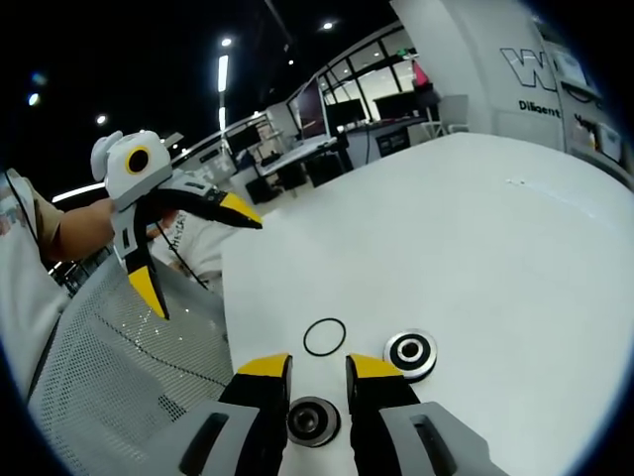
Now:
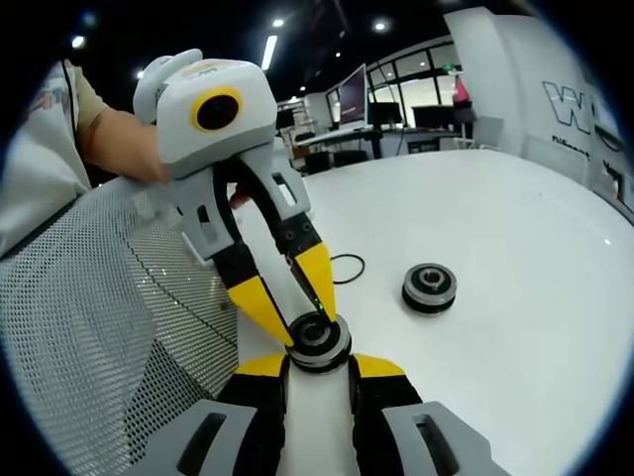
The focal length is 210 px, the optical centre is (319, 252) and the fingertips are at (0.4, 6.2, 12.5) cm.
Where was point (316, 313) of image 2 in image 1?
[303, 401]
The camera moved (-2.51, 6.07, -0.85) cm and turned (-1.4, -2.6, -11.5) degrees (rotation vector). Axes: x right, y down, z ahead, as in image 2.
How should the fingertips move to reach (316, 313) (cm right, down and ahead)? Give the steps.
Match in image 1: (303, 401)
Lens distortion: too large to triangulate
Depth: about 13.8 cm
Right of the camera = (x - centre x) * depth / focal length = (316 - 319) * 13.8 / 210 = -0.2 cm
Down from the camera = (y - centre y) * depth / focal length = (313 - 252) * 13.8 / 210 = 4.0 cm
From the fingertips = (right, down, depth) - fingertips = (-0.2, 4.0, 13.8) - (0.4, 6.2, 12.5) = (-0.6, -2.2, 1.3) cm
Between the fingers? no
